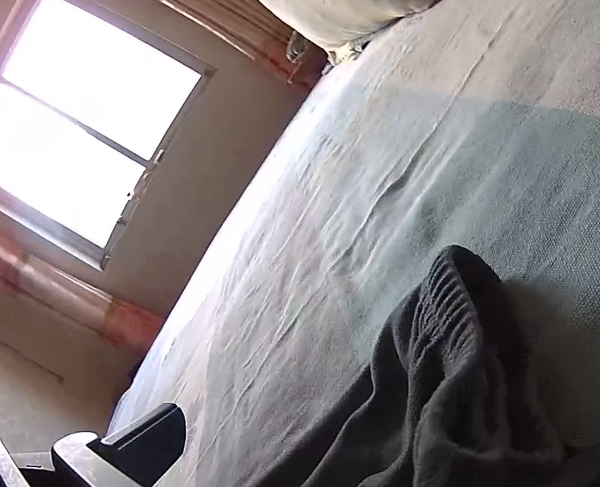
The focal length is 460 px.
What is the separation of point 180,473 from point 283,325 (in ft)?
0.711

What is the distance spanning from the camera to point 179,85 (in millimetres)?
2553

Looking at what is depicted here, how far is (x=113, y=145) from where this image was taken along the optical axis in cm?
263.7

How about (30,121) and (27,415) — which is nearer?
(27,415)

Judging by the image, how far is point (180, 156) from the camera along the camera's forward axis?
8.540 ft

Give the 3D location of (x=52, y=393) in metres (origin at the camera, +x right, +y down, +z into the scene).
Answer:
(-1.573, 0.880, 2.502)

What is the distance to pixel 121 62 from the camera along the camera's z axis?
2482 millimetres

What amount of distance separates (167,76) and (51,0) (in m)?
0.982

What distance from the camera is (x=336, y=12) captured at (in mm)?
783

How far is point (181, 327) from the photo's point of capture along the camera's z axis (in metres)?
1.036

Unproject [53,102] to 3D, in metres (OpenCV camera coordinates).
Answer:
(-1.546, -0.924, 2.534)

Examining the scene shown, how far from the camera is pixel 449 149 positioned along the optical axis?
0.935 feet

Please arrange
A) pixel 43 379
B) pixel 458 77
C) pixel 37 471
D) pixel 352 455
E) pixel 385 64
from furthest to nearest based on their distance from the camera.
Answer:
pixel 43 379
pixel 385 64
pixel 458 77
pixel 352 455
pixel 37 471

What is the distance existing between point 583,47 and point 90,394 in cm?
311.7

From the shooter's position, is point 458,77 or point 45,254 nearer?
point 458,77

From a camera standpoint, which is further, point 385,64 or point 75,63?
point 75,63

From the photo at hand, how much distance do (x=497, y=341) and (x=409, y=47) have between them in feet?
1.685

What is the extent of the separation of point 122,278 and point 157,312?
12.62 inches

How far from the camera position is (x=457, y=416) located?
103mm

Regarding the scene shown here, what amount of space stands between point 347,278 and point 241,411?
14.8cm

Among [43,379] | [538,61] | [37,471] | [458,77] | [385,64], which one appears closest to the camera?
[37,471]

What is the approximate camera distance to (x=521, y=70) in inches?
9.63

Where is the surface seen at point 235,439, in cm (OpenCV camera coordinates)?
(-5.4, 15.4, 34.2)
